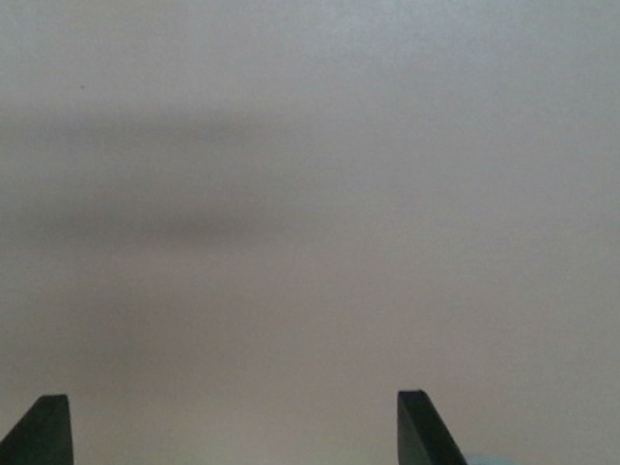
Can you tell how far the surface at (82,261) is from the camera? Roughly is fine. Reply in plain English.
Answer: The camera is 0.62 m from the surface at (82,261).
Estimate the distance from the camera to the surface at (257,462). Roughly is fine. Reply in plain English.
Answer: Roughly 0.71 m.
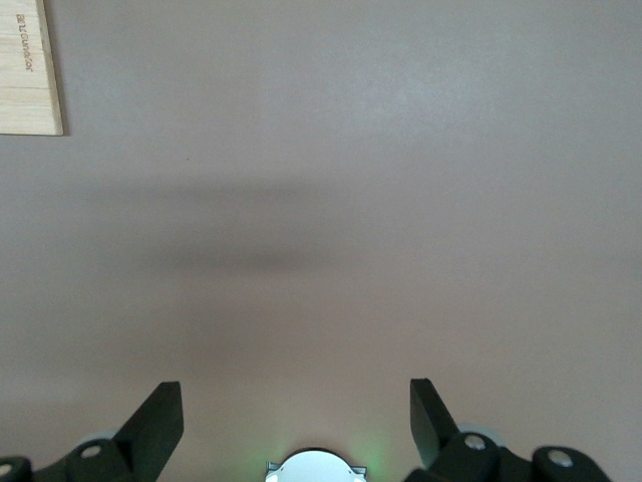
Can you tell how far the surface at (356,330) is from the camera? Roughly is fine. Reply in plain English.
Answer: The camera is 0.64 m from the surface at (356,330).
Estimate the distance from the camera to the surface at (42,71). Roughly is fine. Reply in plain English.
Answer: Roughly 0.54 m.
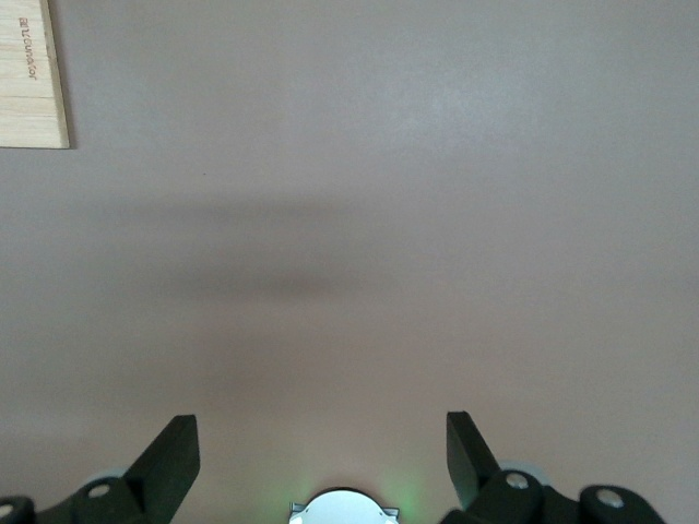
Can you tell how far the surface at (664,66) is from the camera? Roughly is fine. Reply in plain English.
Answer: The camera is 0.52 m from the surface at (664,66).
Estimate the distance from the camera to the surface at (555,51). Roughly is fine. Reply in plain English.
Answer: Roughly 0.52 m.
